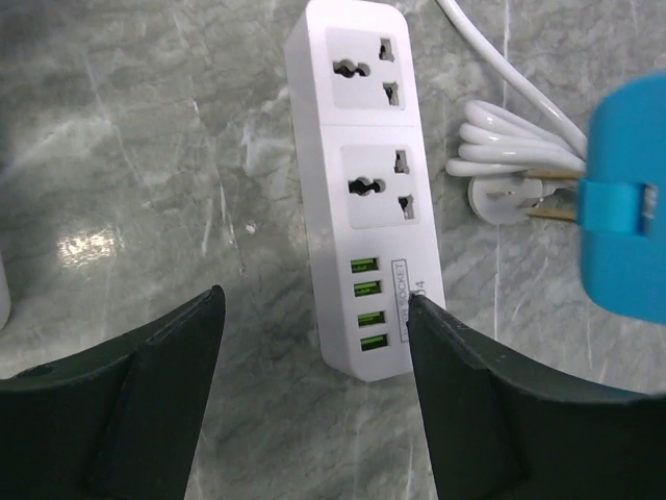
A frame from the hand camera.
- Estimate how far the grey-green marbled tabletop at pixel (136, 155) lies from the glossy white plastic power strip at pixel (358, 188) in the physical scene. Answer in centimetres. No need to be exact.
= 9
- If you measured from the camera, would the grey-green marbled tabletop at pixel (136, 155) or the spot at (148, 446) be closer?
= spot at (148, 446)
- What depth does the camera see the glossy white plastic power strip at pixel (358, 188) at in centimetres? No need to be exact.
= 17
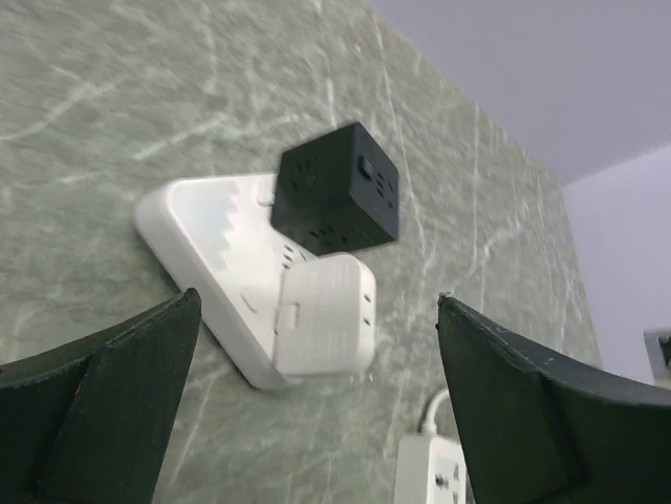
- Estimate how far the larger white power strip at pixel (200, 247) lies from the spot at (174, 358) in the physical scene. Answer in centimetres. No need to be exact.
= 9
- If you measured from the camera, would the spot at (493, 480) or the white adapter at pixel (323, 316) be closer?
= spot at (493, 480)
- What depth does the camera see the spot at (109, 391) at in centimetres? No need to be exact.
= 9
